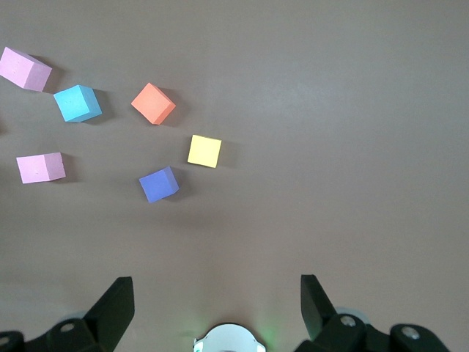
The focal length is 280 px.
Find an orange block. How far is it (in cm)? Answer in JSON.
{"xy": [152, 103], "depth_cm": 59.8}
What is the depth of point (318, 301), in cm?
12.0
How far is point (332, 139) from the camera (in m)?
0.662
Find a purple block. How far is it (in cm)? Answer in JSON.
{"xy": [20, 67], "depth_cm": 58.7}
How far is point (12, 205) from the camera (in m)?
0.697
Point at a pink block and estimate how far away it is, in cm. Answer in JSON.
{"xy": [41, 168], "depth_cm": 61.6}
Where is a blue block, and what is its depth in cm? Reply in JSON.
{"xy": [77, 102], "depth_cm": 59.7}
